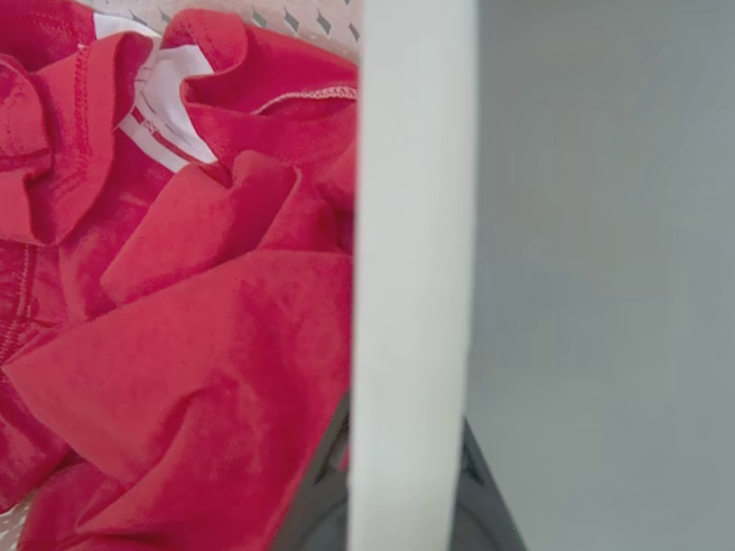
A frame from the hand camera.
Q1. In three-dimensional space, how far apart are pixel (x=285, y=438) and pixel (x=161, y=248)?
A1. 58 mm

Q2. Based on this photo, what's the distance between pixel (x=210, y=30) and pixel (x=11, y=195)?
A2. 80 mm

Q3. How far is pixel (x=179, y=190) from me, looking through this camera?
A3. 149 mm

